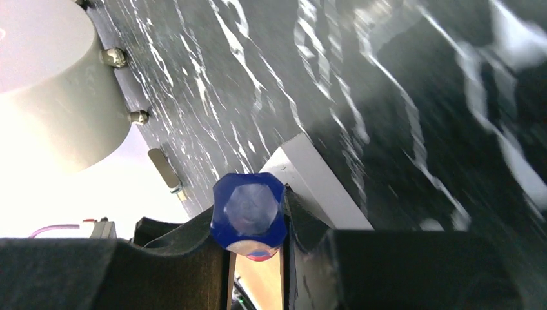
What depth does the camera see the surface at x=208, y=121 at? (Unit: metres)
The surface at x=208, y=121 sits about 0.235 metres away.
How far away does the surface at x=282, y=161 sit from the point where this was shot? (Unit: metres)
I'd say 0.134 metres.
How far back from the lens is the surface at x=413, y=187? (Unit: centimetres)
Roughly 9.2 centimetres.
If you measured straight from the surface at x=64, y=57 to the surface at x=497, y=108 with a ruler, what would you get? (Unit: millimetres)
It's about 423 millimetres.
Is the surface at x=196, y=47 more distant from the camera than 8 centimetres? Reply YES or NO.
YES
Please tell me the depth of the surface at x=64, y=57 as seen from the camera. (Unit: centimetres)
Depth: 33.5 centimetres.
